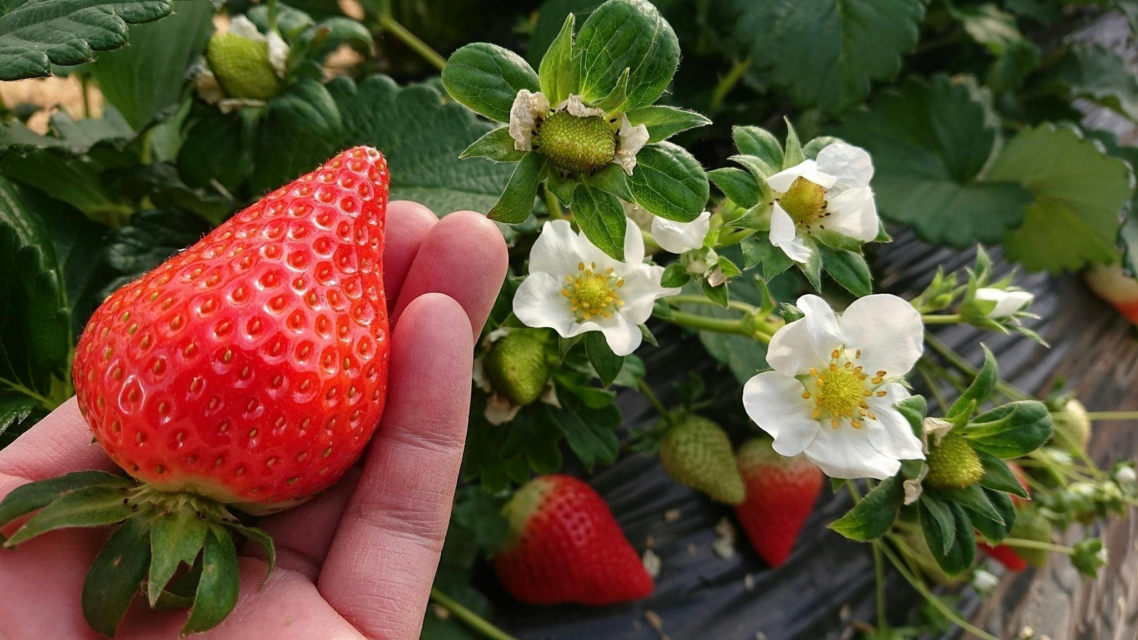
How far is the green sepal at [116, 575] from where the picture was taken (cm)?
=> 14.6 centimetres.
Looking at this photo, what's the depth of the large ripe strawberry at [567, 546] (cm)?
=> 25.3 centimetres.
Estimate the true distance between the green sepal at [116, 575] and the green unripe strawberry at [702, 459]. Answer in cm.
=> 15.5 centimetres.
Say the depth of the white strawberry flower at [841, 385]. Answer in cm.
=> 16.0 centimetres.
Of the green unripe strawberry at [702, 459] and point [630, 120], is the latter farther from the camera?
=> No.
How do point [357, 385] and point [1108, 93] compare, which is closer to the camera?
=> Point [357, 385].
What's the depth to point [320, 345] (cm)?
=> 15.6 centimetres.
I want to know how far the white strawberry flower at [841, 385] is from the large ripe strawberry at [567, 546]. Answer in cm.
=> 11.5 centimetres.
